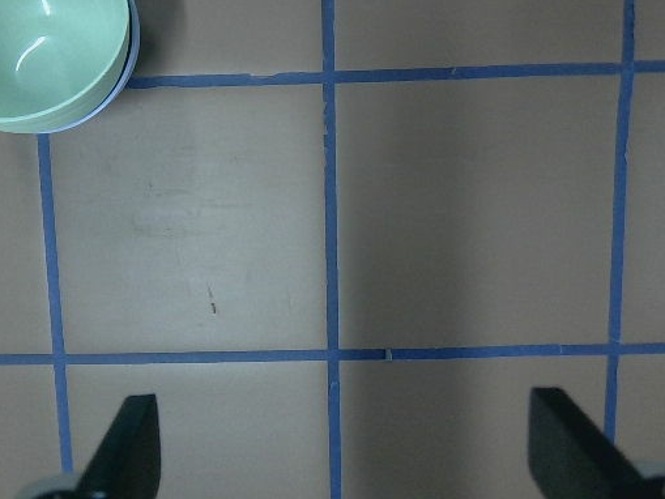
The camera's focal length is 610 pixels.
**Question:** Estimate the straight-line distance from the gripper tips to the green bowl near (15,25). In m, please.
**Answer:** 0.435 m

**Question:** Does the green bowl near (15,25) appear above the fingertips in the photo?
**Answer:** yes

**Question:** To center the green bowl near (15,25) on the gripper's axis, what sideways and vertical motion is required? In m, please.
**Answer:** 0.234 m to the left; 0.149 m up

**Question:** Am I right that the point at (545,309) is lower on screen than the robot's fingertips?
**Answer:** no

